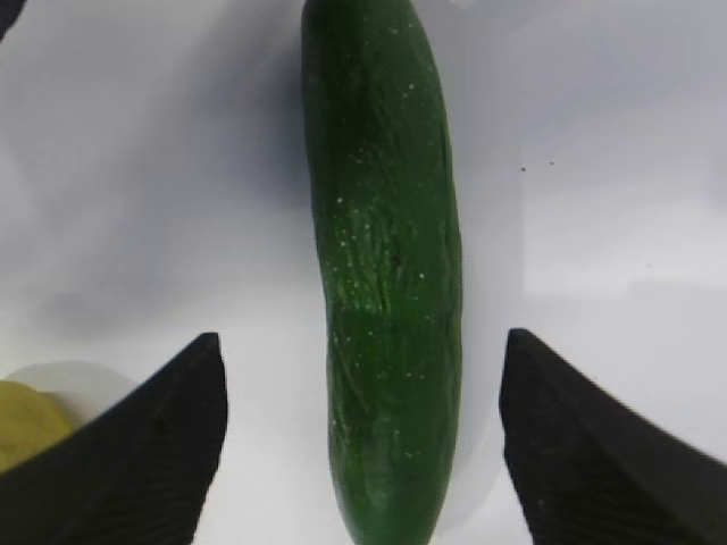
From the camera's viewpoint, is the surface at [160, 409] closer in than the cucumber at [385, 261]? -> yep
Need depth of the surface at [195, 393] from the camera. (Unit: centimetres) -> 10.0 centimetres
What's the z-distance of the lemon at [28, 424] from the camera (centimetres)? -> 17.1 centimetres
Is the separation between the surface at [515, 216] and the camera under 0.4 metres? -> yep
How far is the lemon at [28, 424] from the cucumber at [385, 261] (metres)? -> 0.120 metres
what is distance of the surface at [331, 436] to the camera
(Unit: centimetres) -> 16.8 centimetres
